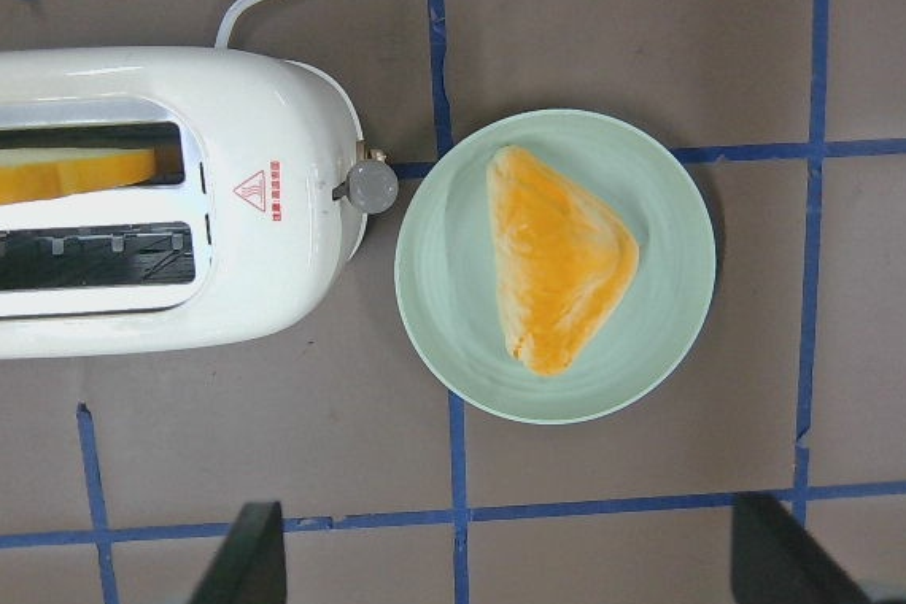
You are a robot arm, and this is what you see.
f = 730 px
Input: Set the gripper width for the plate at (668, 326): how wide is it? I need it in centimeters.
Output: The plate at (668, 326): about 20.1 centimeters.
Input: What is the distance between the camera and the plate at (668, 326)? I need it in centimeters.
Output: I'd estimate 47.7 centimeters.
